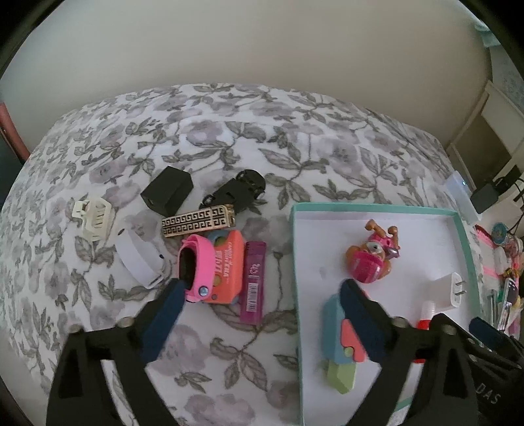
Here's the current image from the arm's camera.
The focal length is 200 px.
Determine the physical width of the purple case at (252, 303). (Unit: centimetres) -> Roughly 1.9 cm
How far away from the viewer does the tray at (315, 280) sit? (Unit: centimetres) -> Roughly 18.7 cm
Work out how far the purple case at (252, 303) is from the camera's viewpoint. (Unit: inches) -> Roughly 6.6 in
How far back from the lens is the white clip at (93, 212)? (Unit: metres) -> Roughly 0.179 m
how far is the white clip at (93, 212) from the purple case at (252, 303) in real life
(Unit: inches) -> Roughly 8.3 in
